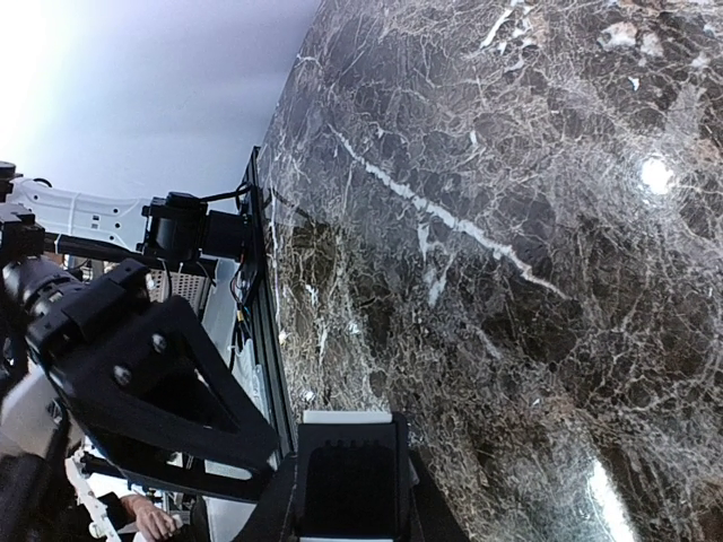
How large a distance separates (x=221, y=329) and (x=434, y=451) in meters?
0.543

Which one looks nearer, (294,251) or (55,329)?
(55,329)

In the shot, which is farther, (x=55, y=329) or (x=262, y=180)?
(x=262, y=180)

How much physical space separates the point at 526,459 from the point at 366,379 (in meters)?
0.116

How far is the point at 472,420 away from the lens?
0.143 meters

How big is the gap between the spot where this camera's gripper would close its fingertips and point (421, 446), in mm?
86

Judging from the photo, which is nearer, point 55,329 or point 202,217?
point 55,329

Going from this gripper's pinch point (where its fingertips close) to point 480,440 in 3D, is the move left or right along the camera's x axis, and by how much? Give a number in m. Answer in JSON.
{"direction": "right", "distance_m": 0.051}

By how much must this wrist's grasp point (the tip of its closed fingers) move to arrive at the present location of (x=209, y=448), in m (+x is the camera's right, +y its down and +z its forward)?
(-0.050, 0.010, 0.026)

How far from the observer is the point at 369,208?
0.246m

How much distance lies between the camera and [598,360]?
101mm

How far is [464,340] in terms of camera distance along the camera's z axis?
0.512ft

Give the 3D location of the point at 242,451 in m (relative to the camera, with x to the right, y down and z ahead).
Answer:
(-0.038, 0.063, 0.123)

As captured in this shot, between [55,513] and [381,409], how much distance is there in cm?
17.3

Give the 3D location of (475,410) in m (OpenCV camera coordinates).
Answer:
(0.050, 0.055, 0.143)

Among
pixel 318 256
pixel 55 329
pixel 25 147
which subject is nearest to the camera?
pixel 55 329

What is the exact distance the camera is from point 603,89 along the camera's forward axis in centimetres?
10.6

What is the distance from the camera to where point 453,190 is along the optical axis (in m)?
0.176

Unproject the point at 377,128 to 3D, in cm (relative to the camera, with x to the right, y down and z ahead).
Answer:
(1.8, -9.8, 25.2)

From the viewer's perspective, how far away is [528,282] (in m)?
0.132

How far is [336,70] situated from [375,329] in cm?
26.5

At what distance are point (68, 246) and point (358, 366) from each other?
0.729 metres

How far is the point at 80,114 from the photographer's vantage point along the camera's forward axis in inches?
20.12

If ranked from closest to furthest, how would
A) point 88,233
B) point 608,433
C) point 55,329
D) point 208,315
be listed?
point 608,433
point 55,329
point 88,233
point 208,315

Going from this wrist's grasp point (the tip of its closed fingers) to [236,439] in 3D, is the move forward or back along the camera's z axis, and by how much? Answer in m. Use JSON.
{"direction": "forward", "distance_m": 0.032}

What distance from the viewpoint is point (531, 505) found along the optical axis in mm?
109

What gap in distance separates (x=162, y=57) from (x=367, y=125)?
43.9 centimetres
